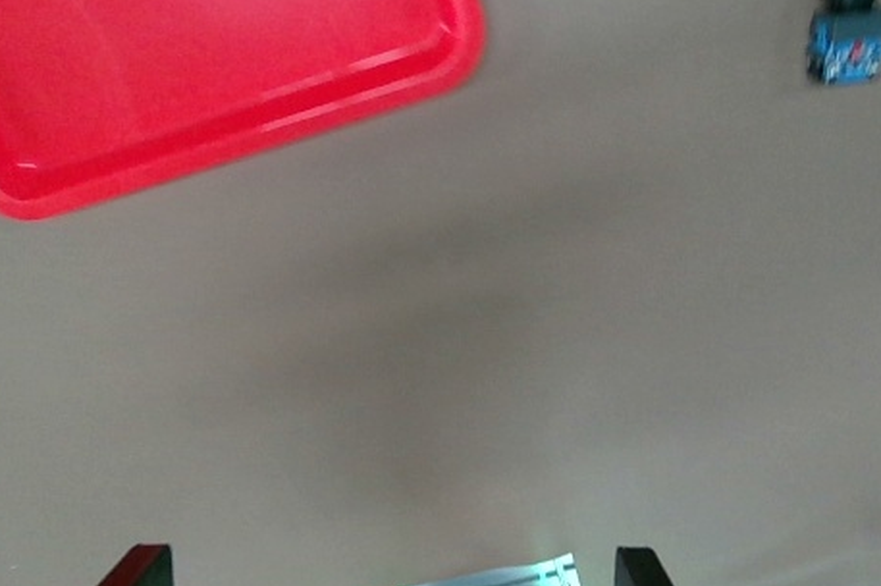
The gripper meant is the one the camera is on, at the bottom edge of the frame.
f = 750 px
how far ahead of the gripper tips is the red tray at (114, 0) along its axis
About 11.4 inches
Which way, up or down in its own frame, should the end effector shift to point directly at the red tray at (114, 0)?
Up
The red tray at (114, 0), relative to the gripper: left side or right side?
Left
